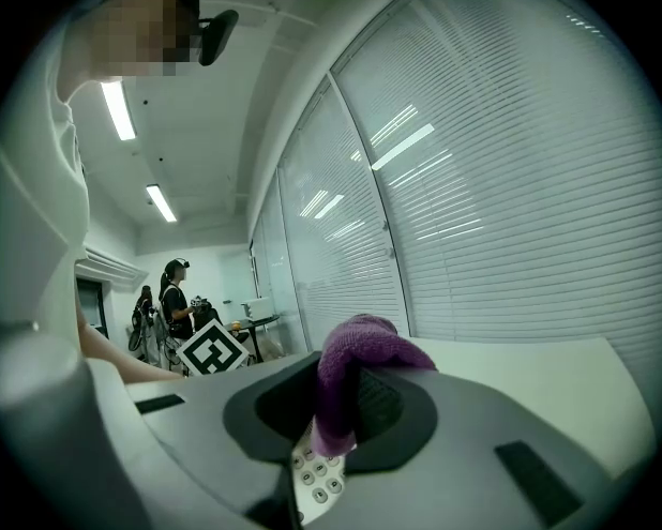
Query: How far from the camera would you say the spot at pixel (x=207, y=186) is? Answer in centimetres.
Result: approx. 284.3 centimetres
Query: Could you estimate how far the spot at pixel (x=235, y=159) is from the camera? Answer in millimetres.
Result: approx. 2450 millimetres
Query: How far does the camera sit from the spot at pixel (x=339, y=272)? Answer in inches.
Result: approx. 35.5 inches
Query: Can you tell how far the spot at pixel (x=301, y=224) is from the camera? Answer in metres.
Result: approx. 1.263 metres
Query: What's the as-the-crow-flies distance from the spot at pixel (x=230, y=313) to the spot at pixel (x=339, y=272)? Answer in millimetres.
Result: approx. 4029 millimetres
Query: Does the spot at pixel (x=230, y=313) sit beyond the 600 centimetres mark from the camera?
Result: no
